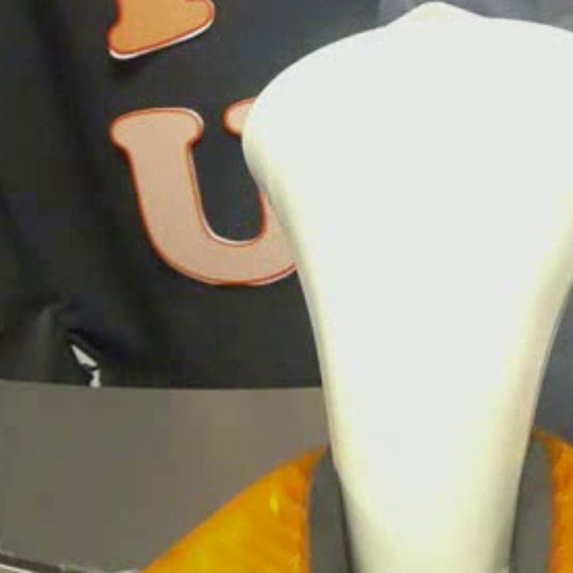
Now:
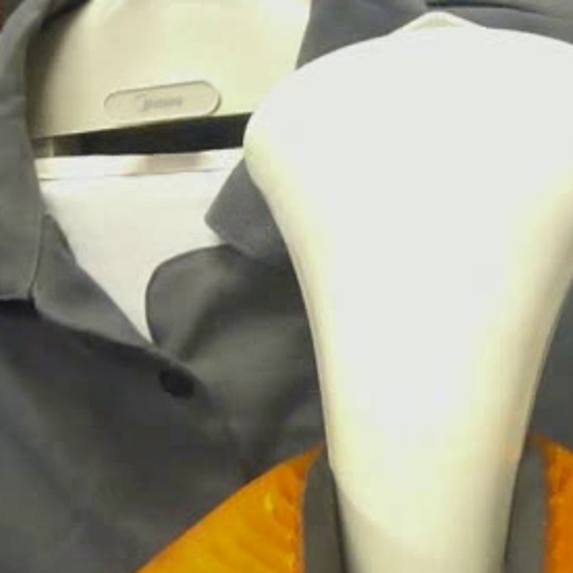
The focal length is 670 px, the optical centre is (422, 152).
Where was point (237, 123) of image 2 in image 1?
out of view
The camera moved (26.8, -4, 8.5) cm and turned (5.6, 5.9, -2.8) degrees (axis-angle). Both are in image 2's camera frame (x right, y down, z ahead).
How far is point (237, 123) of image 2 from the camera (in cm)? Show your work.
In image 1: out of view, so can't triangulate
Estimated depth ≈ 25.8 cm
